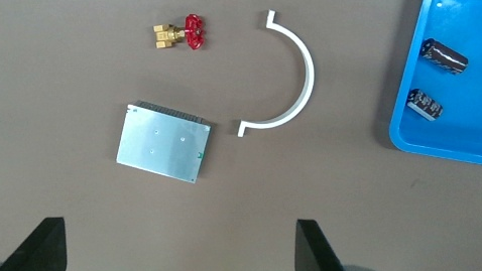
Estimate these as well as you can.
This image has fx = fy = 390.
How far is the red-handled brass valve from my fingertips in metres? Leave out the unit.

0.45

